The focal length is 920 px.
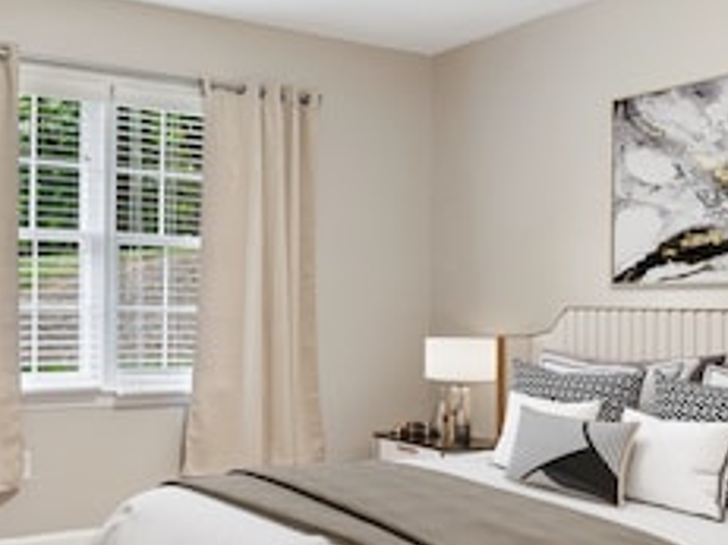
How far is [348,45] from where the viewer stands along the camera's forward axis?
5.21 m

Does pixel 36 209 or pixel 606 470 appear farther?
pixel 36 209

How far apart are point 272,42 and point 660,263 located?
7.28 ft

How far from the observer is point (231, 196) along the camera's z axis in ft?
15.2

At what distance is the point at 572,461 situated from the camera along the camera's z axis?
3118 mm

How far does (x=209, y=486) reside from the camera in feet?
9.99

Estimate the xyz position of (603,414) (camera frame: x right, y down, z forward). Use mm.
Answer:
(825, 515, 3443)

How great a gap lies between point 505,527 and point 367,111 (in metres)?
3.21

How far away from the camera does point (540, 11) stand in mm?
4766

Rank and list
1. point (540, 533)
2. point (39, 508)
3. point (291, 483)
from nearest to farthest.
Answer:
1. point (540, 533)
2. point (291, 483)
3. point (39, 508)

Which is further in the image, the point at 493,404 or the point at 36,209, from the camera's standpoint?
the point at 493,404

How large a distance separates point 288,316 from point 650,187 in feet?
5.94

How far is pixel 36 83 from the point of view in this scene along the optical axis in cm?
412

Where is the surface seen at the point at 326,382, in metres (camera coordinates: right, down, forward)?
(-0.24, 0.62, 5.07)

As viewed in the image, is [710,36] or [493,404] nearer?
[710,36]

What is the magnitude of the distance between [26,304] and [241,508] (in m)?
1.85

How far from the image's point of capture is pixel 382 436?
4863mm

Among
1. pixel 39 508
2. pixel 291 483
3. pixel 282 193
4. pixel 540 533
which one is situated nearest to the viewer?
pixel 540 533

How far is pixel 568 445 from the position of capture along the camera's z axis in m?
3.17

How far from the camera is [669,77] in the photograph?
4223mm

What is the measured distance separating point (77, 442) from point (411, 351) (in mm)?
2064

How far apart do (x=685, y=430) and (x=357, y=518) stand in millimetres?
1125

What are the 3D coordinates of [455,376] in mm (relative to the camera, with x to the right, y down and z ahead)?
(419, 524, 4655)
